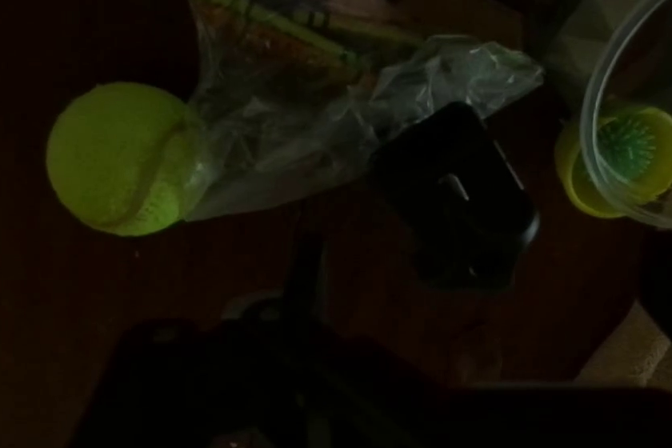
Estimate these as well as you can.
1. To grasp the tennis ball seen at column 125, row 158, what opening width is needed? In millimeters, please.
59 mm
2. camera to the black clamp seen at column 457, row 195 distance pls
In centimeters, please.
20.4 cm
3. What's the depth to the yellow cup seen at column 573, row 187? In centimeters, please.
28.3 cm
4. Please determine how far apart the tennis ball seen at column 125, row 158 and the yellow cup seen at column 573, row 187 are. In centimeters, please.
20.0 cm
